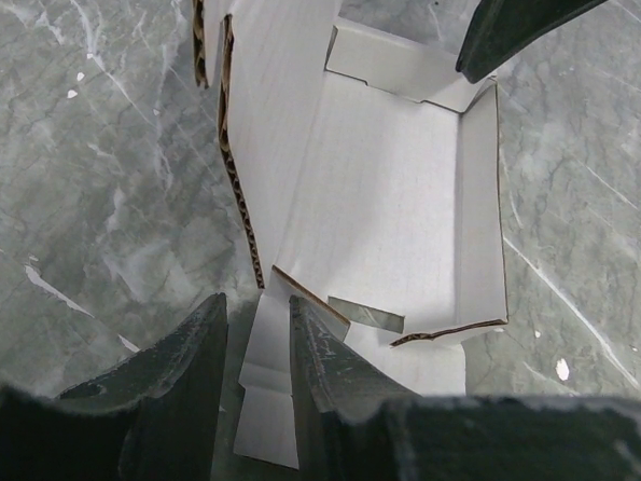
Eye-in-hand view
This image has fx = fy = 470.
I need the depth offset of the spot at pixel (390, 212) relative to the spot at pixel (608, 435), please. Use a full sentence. The front-to-back separation from the spot at pixel (608, 435) back to the spot at pixel (390, 212) is 0.163 m.
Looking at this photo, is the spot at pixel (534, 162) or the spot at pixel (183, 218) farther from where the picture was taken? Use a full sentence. Comparing how far the spot at pixel (534, 162) and the spot at pixel (183, 218) are from the camera, the farther is the spot at pixel (534, 162).
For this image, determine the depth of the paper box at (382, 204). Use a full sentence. The depth of the paper box at (382, 204) is 0.199 m.
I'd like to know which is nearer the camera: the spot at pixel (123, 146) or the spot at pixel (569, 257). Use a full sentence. Looking at the spot at pixel (123, 146) and the spot at pixel (569, 257), the camera sits closer to the spot at pixel (123, 146).
